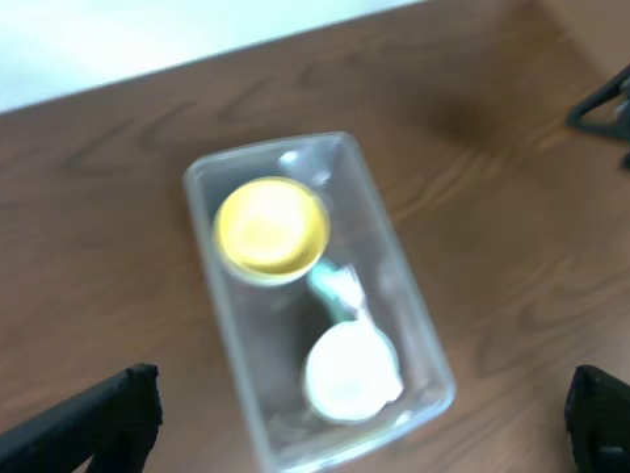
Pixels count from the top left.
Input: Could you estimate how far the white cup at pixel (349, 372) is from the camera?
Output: 36.6 centimeters.
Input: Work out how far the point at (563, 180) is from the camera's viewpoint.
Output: 64.0 centimeters.
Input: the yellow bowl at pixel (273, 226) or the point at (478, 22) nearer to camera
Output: The yellow bowl at pixel (273, 226).
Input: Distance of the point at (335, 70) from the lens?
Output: 66.5 centimeters.
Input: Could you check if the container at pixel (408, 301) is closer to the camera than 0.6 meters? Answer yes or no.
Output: Yes.
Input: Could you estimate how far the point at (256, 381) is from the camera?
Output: 47.3 centimeters.
